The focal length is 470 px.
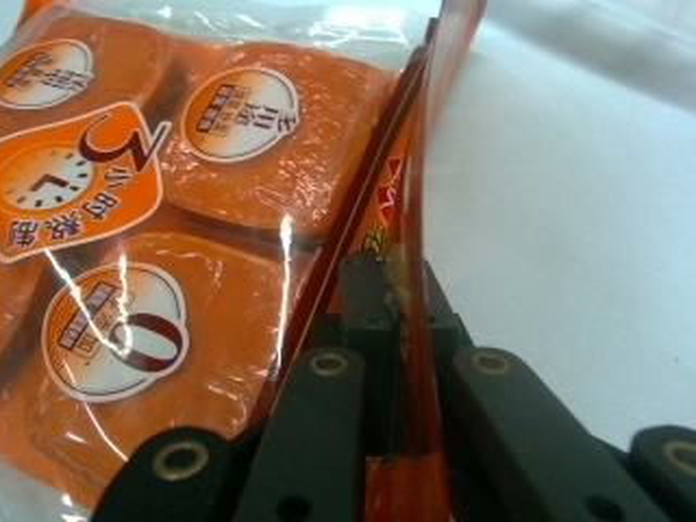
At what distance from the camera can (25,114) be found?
14.7 cm

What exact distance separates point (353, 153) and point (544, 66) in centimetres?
7.2

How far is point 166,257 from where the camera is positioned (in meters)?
0.122

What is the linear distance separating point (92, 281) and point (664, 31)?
0.183 meters

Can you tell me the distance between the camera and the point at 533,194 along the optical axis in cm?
13.6

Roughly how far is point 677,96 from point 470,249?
77mm

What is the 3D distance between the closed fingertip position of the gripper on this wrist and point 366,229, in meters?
0.016

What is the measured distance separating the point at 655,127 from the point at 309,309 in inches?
4.41

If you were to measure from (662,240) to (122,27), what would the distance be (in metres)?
0.182

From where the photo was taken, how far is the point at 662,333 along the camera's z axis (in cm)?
11.6

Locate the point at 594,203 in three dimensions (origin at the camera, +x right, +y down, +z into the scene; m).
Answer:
(0.068, -0.016, 0.131)

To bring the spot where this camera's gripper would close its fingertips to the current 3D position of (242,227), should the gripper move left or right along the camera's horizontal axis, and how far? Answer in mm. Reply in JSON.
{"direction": "left", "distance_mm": 34}

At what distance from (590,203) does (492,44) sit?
0.066 meters

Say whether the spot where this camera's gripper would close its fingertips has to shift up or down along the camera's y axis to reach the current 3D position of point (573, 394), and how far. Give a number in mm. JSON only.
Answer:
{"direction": "down", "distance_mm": 26}

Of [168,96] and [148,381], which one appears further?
[168,96]

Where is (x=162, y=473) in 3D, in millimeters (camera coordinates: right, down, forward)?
(-21, 24, 53)

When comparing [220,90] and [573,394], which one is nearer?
[573,394]

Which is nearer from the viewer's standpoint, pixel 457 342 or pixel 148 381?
pixel 457 342

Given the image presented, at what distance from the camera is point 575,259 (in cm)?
12.6

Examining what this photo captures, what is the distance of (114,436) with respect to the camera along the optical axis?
0.108 metres

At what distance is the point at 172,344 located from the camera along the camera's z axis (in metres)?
0.112

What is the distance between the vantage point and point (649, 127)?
137 mm

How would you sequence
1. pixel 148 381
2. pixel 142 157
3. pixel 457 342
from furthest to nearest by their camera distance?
1. pixel 142 157
2. pixel 148 381
3. pixel 457 342

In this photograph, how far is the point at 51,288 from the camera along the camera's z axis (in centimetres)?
12.0

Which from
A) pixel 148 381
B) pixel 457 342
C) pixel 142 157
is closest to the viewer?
pixel 457 342

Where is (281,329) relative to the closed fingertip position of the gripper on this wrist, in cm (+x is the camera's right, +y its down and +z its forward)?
(-2.2, 1.0, 0.1)

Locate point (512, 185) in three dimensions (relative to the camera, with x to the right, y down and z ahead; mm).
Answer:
(48, -22, 138)
